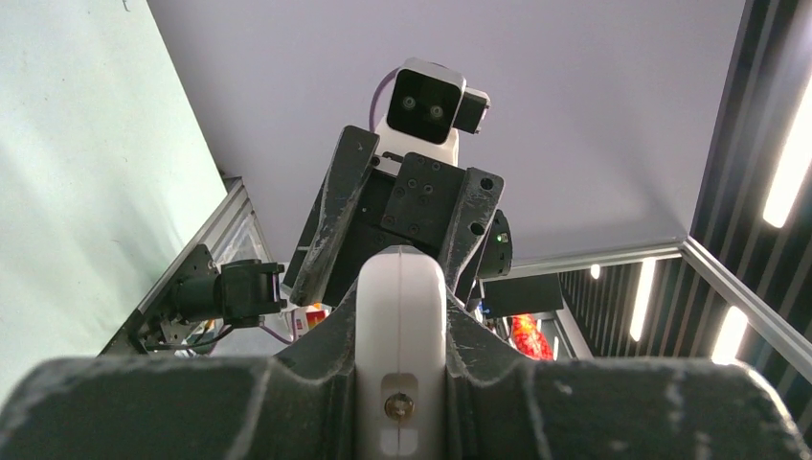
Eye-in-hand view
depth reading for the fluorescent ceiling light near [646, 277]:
325.0 centimeters
